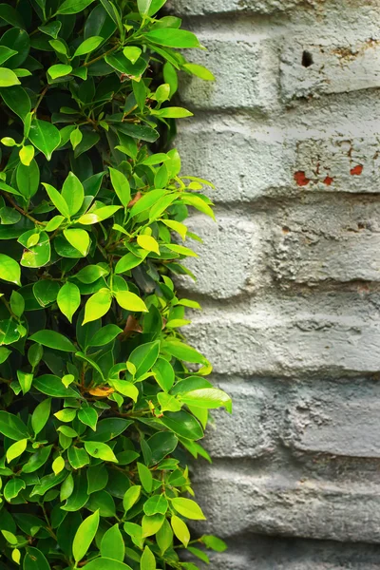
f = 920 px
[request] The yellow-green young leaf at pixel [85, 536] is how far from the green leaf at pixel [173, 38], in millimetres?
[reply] roughly 417 millimetres
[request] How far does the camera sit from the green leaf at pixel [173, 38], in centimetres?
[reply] roughly 76.8 centimetres
